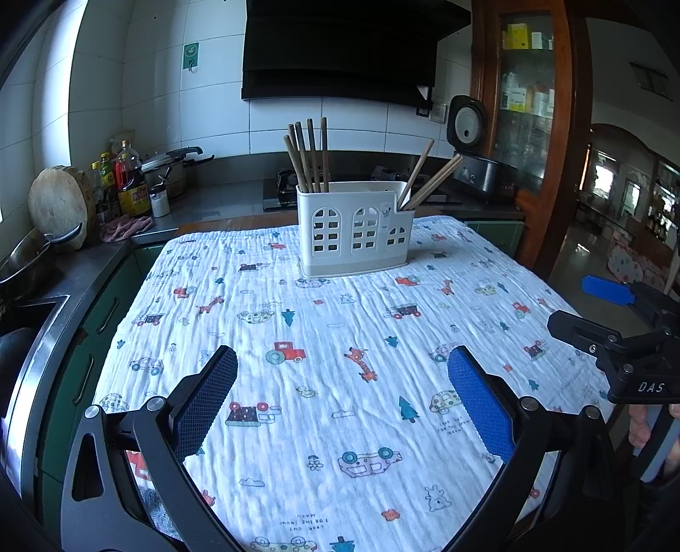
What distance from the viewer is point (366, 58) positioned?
0.851 meters

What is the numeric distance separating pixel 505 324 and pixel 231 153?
1196mm

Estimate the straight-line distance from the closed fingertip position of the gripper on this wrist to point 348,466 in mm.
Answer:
143

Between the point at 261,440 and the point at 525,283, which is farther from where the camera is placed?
the point at 525,283

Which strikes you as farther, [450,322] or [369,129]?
[369,129]

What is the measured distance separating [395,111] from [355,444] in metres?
1.349

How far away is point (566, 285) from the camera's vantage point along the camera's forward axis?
44.54 inches

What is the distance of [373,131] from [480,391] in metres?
1.307

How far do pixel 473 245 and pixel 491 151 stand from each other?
96.7 centimetres

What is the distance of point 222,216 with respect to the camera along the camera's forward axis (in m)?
0.706

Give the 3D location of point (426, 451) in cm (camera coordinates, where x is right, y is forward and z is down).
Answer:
(7.8, 19.4, 16.4)

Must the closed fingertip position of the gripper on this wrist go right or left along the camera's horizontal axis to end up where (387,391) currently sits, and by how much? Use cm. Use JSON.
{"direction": "right", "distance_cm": 4.7}

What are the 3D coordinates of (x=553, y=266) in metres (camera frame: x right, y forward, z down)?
(1.144, 1.093, -0.046)

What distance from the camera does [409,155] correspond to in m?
1.244

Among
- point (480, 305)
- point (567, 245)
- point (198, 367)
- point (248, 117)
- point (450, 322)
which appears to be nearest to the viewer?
point (198, 367)

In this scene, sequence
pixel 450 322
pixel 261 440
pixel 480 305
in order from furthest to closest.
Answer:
pixel 480 305
pixel 450 322
pixel 261 440

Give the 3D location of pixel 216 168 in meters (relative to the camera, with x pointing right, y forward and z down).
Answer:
(-0.568, 1.015, -0.476)

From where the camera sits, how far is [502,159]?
1.139 meters

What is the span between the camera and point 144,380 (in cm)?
22.6

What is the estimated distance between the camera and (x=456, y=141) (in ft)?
3.586

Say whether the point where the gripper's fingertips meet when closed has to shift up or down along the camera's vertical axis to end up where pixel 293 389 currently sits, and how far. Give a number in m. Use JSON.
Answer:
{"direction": "down", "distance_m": 0.085}

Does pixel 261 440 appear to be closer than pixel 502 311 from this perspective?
Yes

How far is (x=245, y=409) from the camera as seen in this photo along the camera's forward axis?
0.225 m

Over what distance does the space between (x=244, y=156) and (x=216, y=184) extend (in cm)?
18.0

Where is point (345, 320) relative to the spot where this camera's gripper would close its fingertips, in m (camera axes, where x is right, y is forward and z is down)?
(0.003, 0.215, 0.027)

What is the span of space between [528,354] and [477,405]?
0.305 meters

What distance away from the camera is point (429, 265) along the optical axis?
48.2 cm
